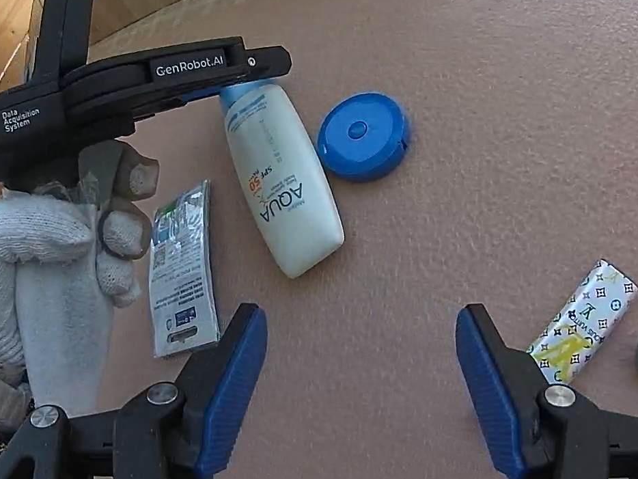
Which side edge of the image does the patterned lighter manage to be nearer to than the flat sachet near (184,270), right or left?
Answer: right
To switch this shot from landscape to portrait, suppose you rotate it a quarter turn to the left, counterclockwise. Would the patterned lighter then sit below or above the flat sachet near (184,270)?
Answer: above
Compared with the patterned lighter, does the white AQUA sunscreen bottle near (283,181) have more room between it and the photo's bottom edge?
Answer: yes
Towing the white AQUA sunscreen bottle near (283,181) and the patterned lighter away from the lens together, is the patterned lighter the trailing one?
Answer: yes
